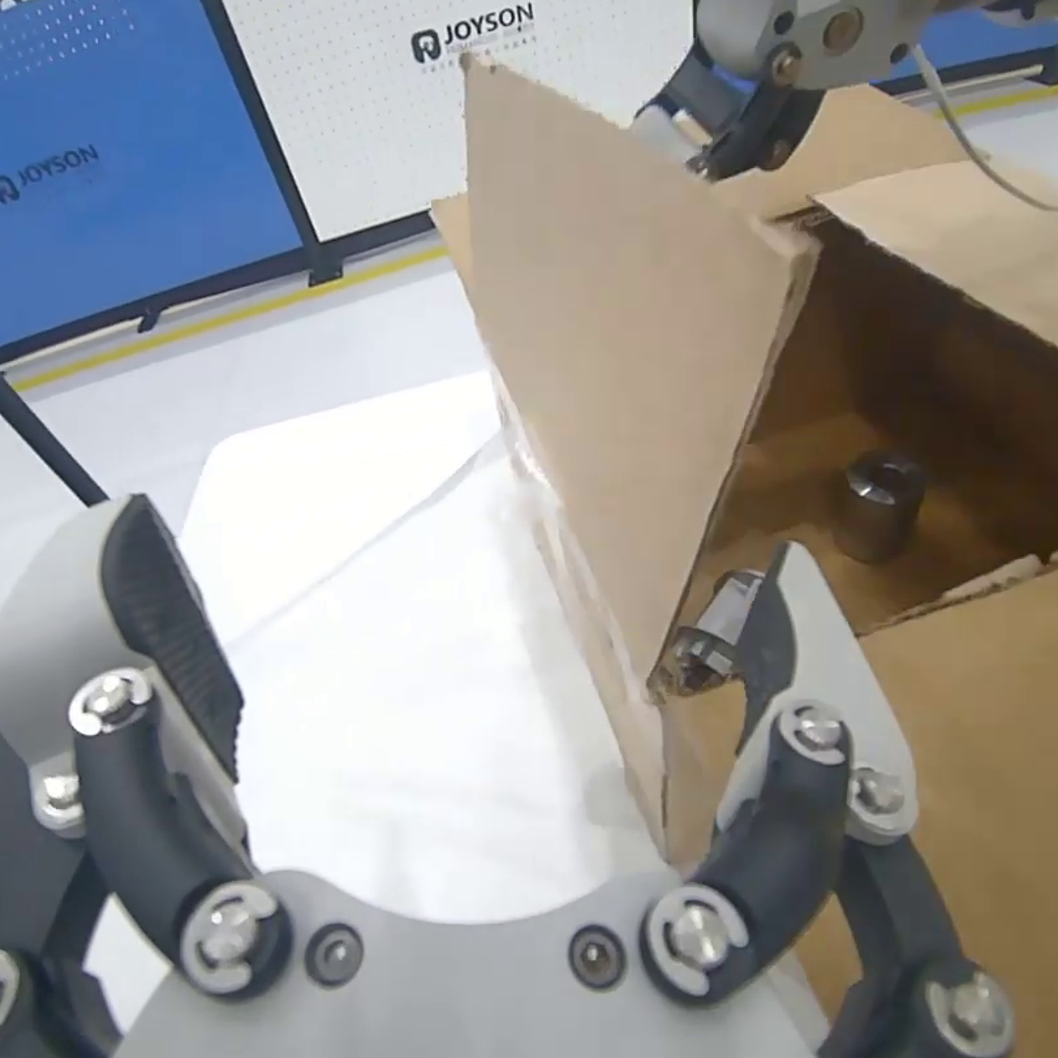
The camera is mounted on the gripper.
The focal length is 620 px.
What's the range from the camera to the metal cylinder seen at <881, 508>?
Approx. 320 mm
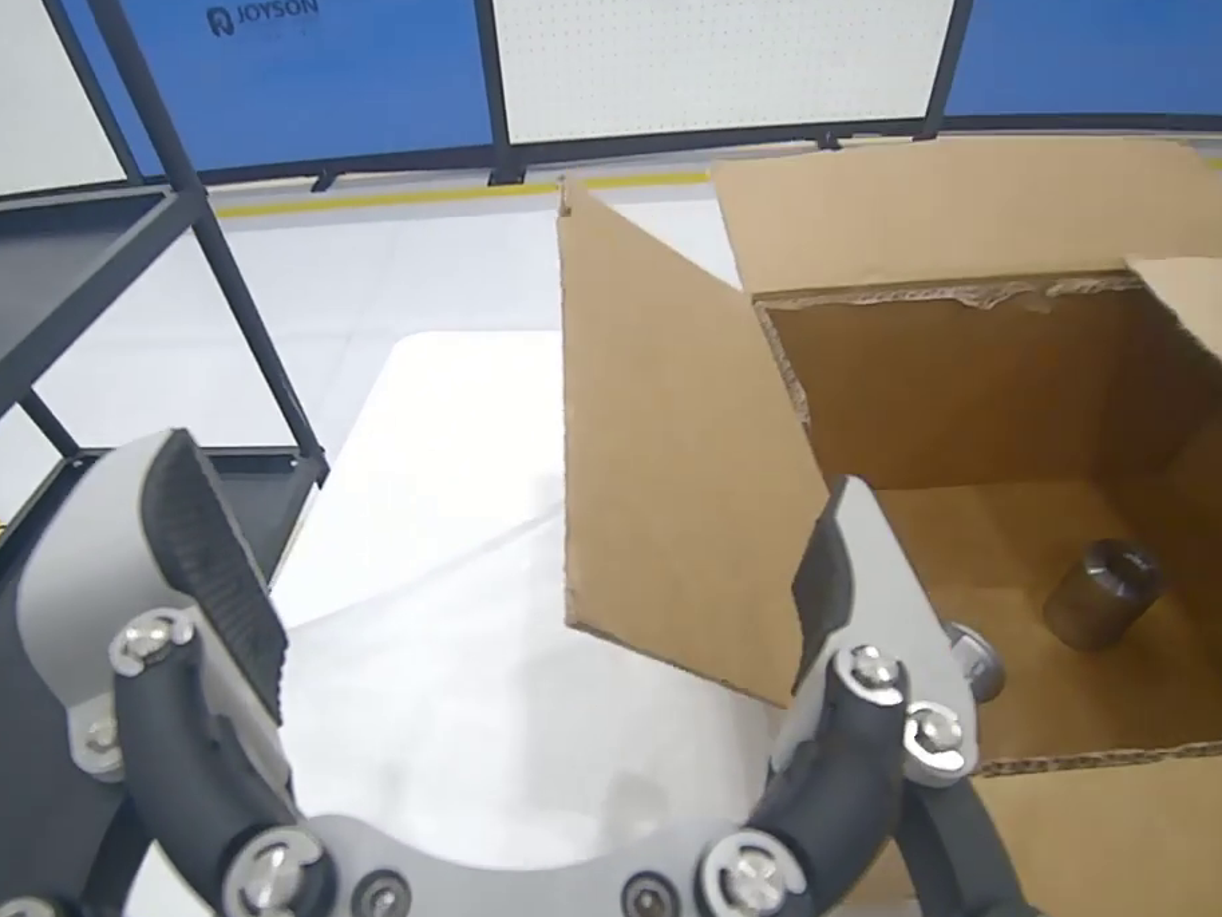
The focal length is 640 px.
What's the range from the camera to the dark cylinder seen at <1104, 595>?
Approx. 303 mm
